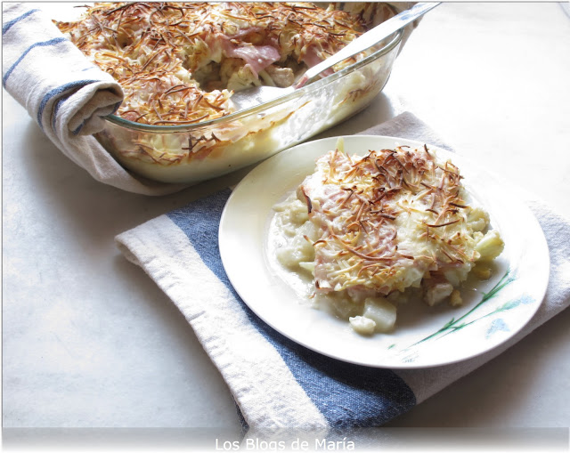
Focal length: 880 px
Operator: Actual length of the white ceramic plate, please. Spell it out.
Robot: Two hundred forty-eight millimetres.
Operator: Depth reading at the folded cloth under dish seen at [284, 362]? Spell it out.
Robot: Six hundred thirty-eight millimetres.
